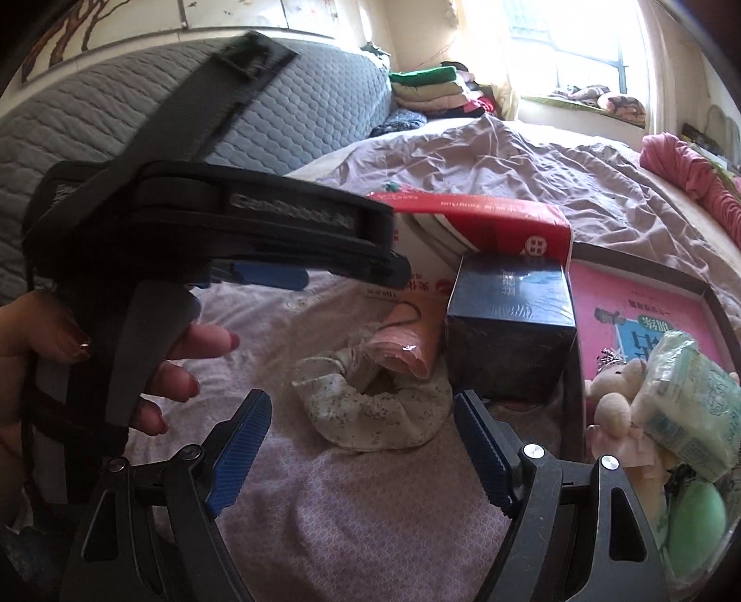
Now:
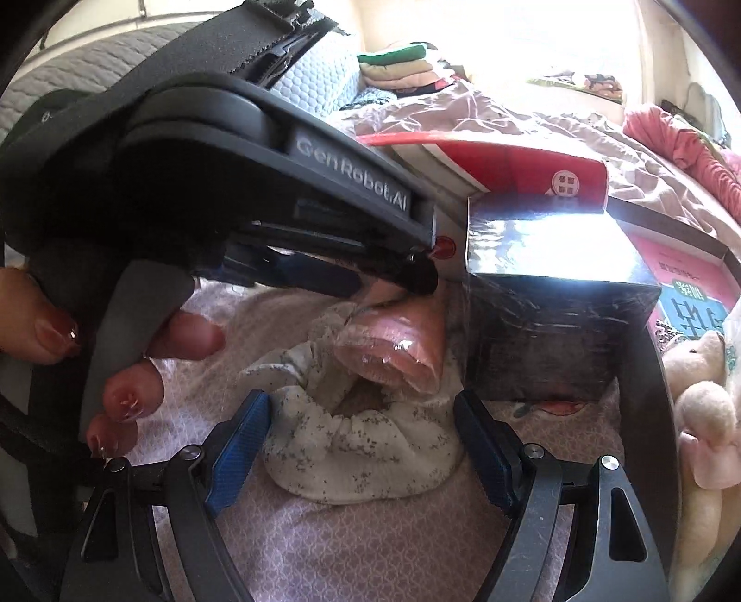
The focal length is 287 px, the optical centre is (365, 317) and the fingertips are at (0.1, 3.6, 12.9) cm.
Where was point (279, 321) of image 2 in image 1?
[325, 330]
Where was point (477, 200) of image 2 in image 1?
[469, 257]
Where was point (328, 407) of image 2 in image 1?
[359, 388]
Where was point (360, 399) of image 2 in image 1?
[381, 381]
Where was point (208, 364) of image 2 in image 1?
[269, 358]
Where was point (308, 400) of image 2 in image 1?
[346, 384]
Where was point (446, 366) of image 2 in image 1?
[438, 366]
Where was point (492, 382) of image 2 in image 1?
[468, 383]
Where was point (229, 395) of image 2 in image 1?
[286, 381]
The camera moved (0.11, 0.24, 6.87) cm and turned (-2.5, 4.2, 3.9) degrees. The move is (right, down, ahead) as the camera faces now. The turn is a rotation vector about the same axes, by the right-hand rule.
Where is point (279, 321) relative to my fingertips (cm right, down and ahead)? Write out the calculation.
Same point in image 1: (325, 330)
Lens distortion: too large to triangulate
Estimated depth ≈ 16.5 cm
Right of the camera ≈ -5.1 cm
Down from the camera ≈ 0.2 cm
From the fingertips = (right, down, depth) - fingertips = (-5.1, 0.2, 16.5) - (0.1, 3.6, 12.9) = (-5.2, -3.4, 3.6) cm
Between the fingers? no
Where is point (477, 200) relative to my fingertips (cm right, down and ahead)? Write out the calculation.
Same point in image 1: (469, 257)
Lens distortion: too large to triangulate
Estimated depth ≈ 11.9 cm
Right of the camera ≈ 5.3 cm
Down from the camera ≈ -5.5 cm
From the fingertips = (right, down, depth) - fingertips = (5.3, -5.5, 11.9) - (0.1, 3.6, 12.9) = (5.2, -9.1, -1.0) cm
Between the fingers? no
